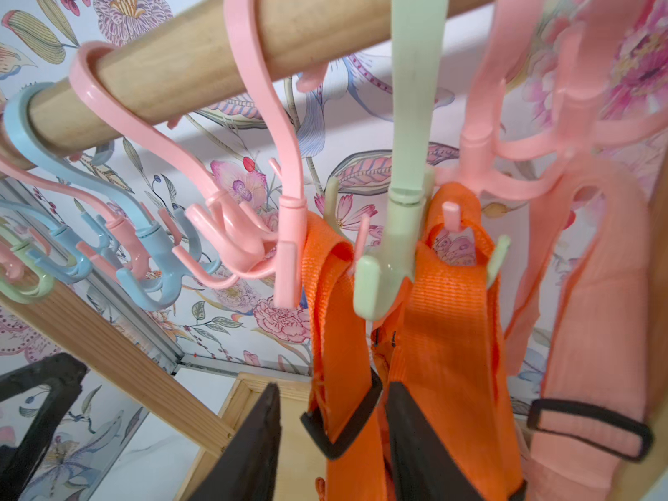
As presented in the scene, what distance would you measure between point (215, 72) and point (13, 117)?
0.110 meters

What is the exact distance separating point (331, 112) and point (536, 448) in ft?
0.975

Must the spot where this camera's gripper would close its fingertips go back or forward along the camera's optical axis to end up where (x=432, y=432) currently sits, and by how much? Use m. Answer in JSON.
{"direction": "back", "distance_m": 0.024}

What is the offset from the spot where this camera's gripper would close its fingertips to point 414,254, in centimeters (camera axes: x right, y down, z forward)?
(3.5, -4.6, 2.7)

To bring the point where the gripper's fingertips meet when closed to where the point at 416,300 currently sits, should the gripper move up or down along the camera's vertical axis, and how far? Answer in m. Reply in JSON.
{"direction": "up", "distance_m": 0.027}

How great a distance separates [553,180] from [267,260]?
13.1 cm

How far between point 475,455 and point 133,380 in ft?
1.437

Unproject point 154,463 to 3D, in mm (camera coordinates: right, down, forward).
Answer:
(-370, 408, 589)

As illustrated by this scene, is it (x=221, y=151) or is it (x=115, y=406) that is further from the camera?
(x=115, y=406)

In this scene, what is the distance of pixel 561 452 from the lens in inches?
6.36

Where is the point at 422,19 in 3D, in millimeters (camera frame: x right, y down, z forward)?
(23, -56, 70)

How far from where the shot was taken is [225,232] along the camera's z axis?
126 millimetres

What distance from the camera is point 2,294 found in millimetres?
283

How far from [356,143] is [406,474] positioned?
27.9cm

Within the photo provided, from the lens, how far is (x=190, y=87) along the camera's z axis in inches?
4.07

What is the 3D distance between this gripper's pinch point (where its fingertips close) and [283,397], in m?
0.569

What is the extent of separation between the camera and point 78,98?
0.120m

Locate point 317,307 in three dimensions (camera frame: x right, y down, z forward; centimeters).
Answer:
(-0.6, 2.0, 10.7)

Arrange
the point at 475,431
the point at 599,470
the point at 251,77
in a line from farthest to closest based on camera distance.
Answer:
the point at 599,470 → the point at 475,431 → the point at 251,77

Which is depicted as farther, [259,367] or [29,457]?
[259,367]

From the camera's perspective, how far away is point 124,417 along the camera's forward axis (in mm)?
703

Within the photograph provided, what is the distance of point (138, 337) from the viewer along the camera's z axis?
0.723 m

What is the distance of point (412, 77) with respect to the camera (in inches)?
3.19

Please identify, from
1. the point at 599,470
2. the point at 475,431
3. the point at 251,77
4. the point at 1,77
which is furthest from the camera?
the point at 1,77

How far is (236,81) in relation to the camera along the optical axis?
99 mm

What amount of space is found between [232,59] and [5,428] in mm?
811

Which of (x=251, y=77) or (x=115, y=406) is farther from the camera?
(x=115, y=406)
